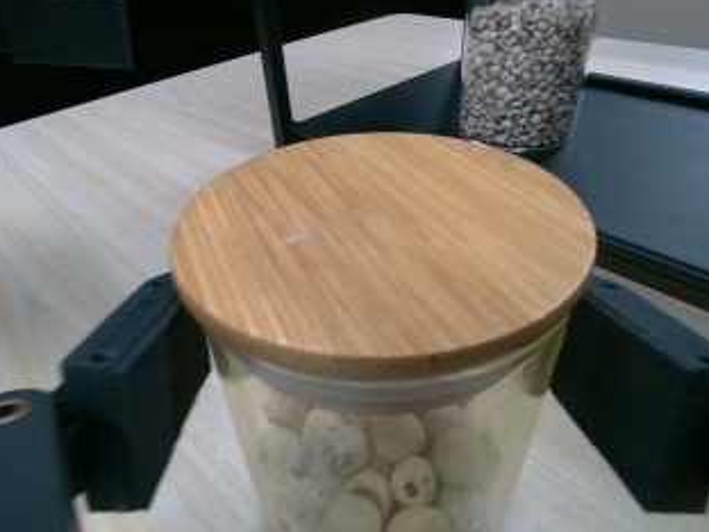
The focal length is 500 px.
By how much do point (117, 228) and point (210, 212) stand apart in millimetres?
232

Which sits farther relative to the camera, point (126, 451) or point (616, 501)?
point (616, 501)

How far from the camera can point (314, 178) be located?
95 millimetres

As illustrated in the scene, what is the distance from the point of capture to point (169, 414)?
78mm

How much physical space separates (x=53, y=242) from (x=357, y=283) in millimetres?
272

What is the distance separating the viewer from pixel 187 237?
0.080 meters

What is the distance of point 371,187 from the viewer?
0.299 ft

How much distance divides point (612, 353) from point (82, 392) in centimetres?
8.0

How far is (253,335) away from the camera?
0.203 ft

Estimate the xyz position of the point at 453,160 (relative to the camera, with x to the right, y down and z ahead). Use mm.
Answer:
(20, -21, 100)

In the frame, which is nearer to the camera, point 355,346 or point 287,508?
point 355,346

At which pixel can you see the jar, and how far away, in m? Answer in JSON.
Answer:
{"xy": [385, 251], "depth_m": 0.076}

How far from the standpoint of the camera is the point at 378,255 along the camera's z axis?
0.075m

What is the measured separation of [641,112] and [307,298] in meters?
0.394

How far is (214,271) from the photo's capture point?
72 mm

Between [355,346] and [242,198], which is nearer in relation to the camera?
[355,346]

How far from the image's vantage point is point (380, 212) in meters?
0.085

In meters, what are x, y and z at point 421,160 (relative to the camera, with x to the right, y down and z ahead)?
(0.013, -0.021, 0.100)
